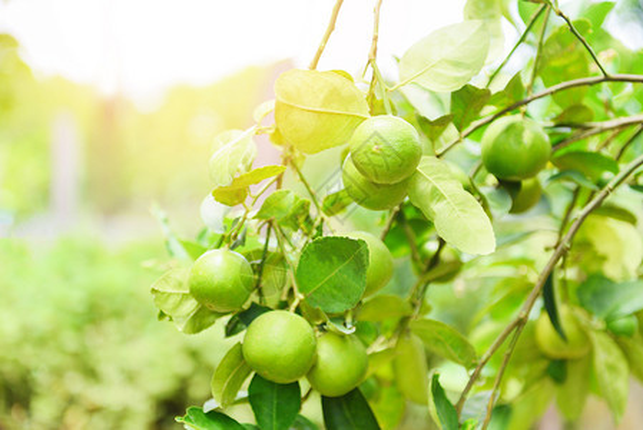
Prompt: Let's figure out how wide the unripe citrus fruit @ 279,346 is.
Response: The real-world width of the unripe citrus fruit @ 279,346 is close to 4.6 centimeters.

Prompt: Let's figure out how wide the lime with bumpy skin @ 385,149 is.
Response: The real-world width of the lime with bumpy skin @ 385,149 is close to 4.3 centimeters.

